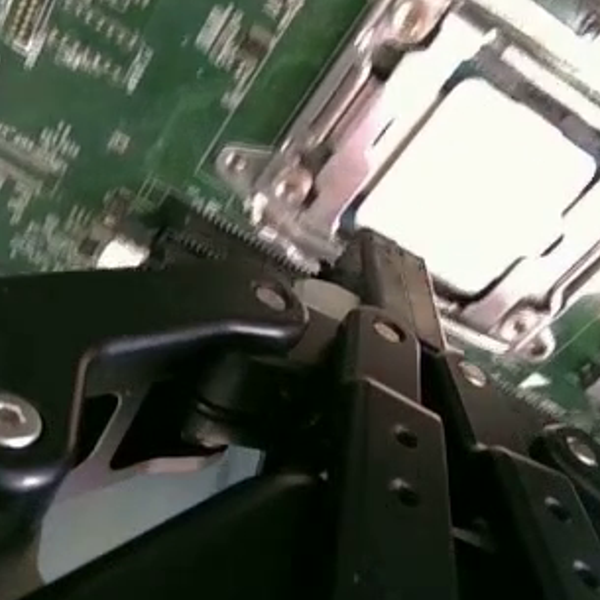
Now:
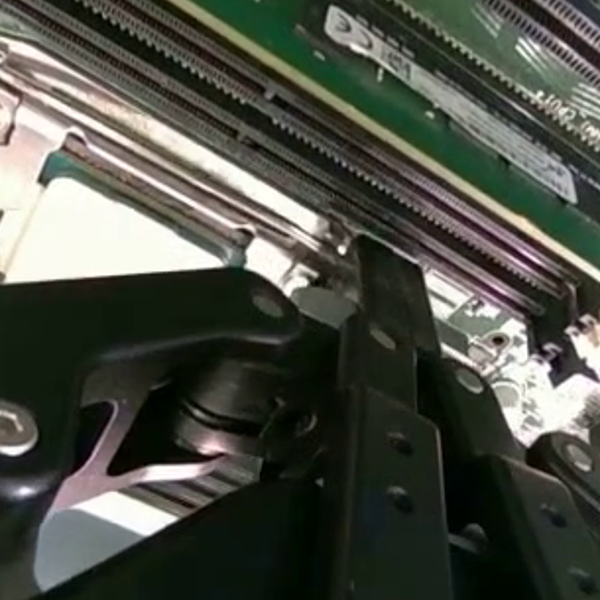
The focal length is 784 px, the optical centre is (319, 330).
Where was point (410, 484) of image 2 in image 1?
on the gripper
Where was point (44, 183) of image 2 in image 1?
[446, 91]
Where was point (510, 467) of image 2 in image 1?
on the gripper
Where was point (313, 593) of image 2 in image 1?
on the gripper
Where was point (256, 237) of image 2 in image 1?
out of view
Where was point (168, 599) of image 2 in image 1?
on the gripper
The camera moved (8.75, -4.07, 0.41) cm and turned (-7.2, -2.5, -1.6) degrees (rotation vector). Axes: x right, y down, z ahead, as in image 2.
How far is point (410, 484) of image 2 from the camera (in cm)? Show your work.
Same point in image 1: it moves with the camera, so can't triangulate
Depth by eye: about 8.4 cm
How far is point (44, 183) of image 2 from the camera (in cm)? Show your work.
Same point in image 1: (446, 91)
Lens distortion: small
Without the rotation = (446, 91) rotated by (7.2, 2.5, 1.6) degrees = (497, -20)
Shift in x = 497 - 44 = 453 px
Pixels from centre = 497 - 319 = 178 px
Depth = (focal length * move right - pixels from centre * move ahead) / shift = (784 * 8.75 - 178 * 0.41) / 453 = (6860 - 72.98) / 453 = 6787.02 / 453 = 15.0 cm
